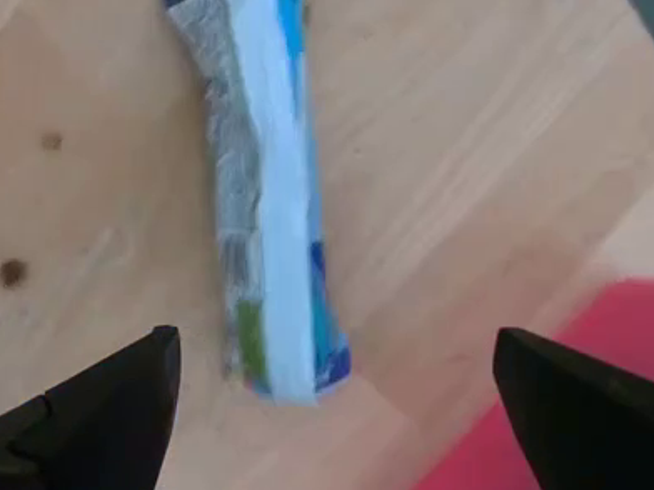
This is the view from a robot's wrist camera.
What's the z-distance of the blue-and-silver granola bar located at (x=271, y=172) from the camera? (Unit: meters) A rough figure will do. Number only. 0.15
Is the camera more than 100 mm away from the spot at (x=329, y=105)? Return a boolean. true
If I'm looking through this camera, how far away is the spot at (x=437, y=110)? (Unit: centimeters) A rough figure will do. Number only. 19
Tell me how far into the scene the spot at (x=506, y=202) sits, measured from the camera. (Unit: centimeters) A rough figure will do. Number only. 20
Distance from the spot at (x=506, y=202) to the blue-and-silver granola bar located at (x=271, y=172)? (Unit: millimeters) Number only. 94
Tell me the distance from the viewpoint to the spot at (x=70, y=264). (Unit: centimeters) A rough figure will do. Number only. 16
